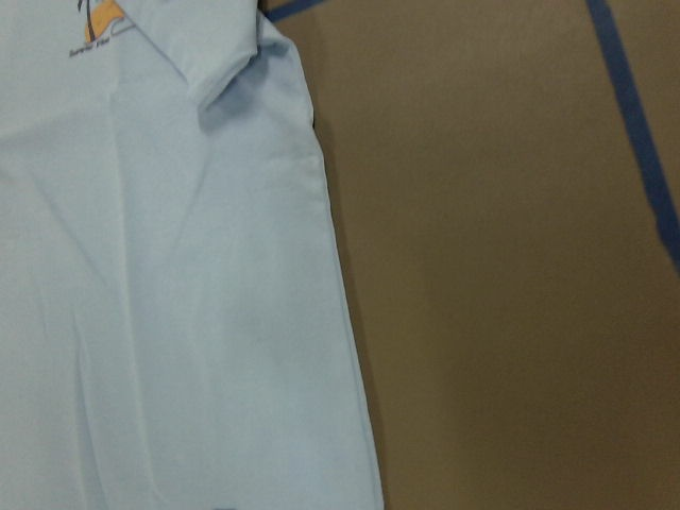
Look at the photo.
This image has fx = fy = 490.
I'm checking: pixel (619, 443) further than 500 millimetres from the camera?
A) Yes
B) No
B
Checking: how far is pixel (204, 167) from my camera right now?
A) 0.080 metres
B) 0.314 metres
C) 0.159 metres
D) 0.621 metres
B
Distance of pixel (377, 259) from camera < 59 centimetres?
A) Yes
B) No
A
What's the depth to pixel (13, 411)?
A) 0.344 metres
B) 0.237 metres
A
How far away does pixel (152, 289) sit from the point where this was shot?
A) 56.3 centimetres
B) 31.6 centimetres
B
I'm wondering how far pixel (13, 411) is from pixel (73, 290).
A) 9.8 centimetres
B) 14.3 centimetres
A
